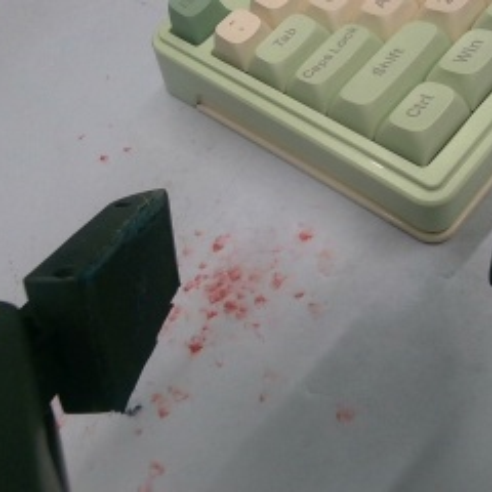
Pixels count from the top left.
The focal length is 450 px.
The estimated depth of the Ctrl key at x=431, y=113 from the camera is 12.1 cm.
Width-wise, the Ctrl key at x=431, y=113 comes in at 2.2 cm.
